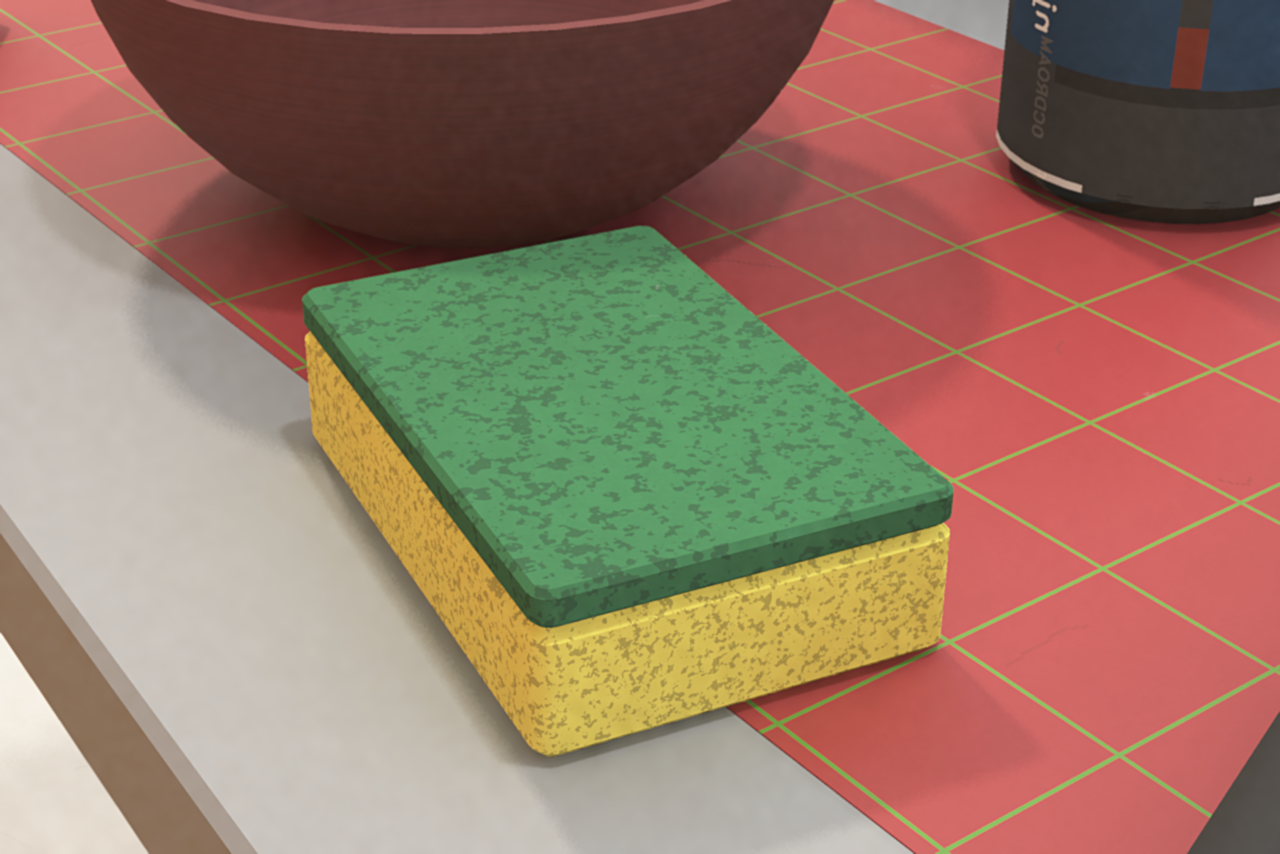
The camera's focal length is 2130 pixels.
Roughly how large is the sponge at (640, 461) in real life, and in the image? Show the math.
Actual size ≈ 7.4 cm
Edges: (384, 536), (853, 400)
Size in pixels = sqrt((853 - 384)^2 + (536 - 400)^2) = 488 px
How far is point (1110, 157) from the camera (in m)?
0.427
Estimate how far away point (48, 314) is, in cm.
39.7
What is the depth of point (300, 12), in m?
0.478
